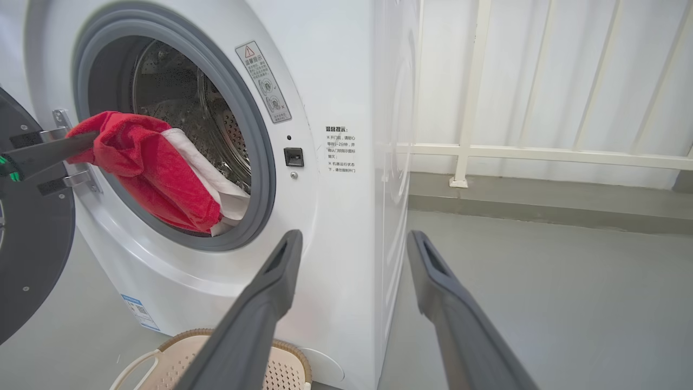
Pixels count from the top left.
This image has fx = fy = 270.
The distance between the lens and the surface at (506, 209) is 1054 mm.
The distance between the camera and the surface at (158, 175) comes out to 292 mm.
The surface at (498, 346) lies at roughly 61 mm from the camera.
